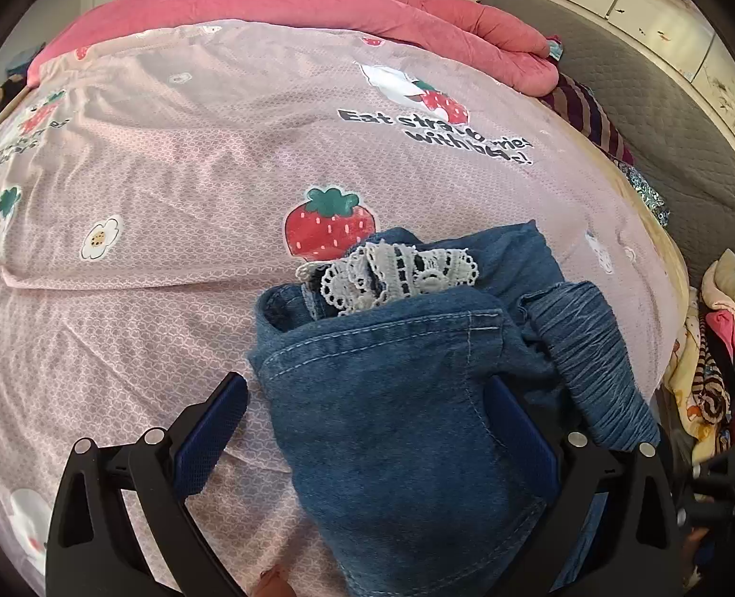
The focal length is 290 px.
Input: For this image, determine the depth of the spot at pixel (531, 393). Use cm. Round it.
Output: 9 centimeters.
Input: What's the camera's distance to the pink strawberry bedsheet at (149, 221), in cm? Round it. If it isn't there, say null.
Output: 14 centimeters.
